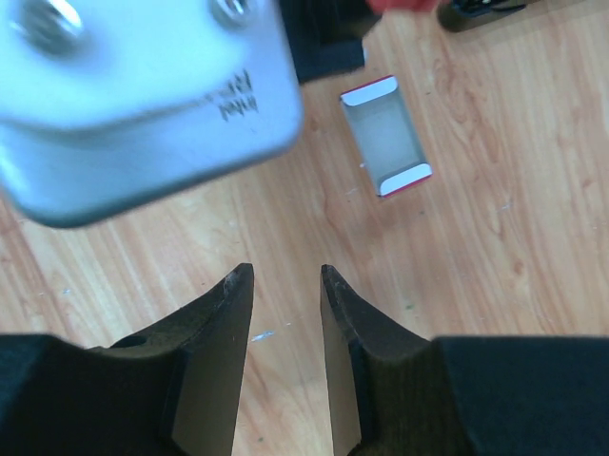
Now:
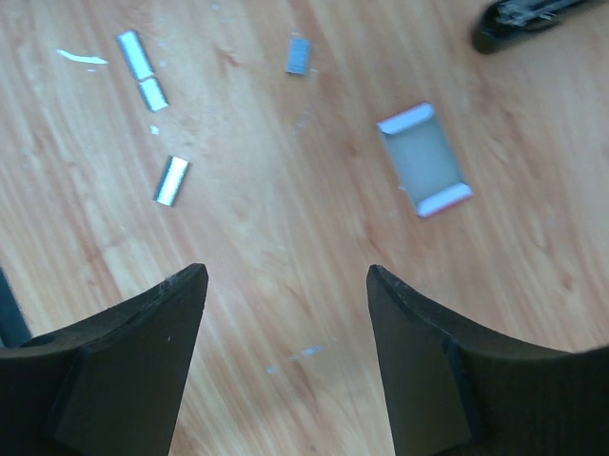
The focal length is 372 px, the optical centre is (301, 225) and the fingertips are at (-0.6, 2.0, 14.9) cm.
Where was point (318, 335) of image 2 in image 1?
[269, 320]
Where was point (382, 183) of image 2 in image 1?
[342, 159]
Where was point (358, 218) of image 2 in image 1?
[316, 196]
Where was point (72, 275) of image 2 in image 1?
out of view
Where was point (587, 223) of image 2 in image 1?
[538, 210]
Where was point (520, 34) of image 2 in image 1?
[486, 13]
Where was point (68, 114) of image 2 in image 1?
out of view
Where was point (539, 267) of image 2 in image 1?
[492, 252]
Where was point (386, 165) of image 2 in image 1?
[348, 140]
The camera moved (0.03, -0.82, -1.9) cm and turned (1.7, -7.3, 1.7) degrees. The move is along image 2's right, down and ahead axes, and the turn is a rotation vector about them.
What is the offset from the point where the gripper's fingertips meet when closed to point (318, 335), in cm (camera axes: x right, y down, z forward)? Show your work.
Same point in image 1: (269, 320)
Lens distortion: small
Without the rotation = (269, 320) rotated by (-1.7, 7.3, -1.7) degrees = (319, 332)
Disparity in y = 332 − 335 = -3 px, too small to triangulate
Depth ≈ 26.4 cm
Right of the camera = (x − centre x) × depth ÷ focal length = (318 − 301) × 26.4 ÷ 372 = 1.2 cm
Down from the camera = (y − centre y) × depth ÷ focal length = (335 − 225) × 26.4 ÷ 372 = 7.8 cm
From the fingertips = (right, down, depth) − fingertips = (1.2, 7.8, 26.4) − (-0.6, 2.0, 14.9) = (1.8, 5.8, 11.5) cm
Between the fingers? no
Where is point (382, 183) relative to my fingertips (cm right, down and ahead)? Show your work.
Same point in image 1: (342, 159)
Lens distortion: small
Without the rotation = (342, 159) rotated by (-1.7, 7.3, -1.7) degrees = (389, 167)
Disparity in y = 167 − 183 = -16 px
Pixels from centre = 167 − 225 = -58 px
Depth = (focal length × move down − pixels from centre × move ahead) ÷ disparity = (372 × (-0.82) − (-58) × (-1.9)) ÷ (-16) = (-305.04 − 110.2) ÷ (-16) = -415.24 ÷ (-16) = 26.0 cm
Right of the camera = (x − centre x) × depth ÷ focal length = (382 − 301) × 26.0 ÷ 372 = 5.7 cm
Down from the camera = (y − centre y) × depth ÷ focal length = (183 − 225) × 26.0 ÷ 372 = -2.9 cm
From the fingertips = (right, down, depth) − fingertips = (5.7, -2.9, 26.0) − (-0.6, 2.0, 14.9) = (6.3, -4.9, 11.1) cm
Between the fingers? no
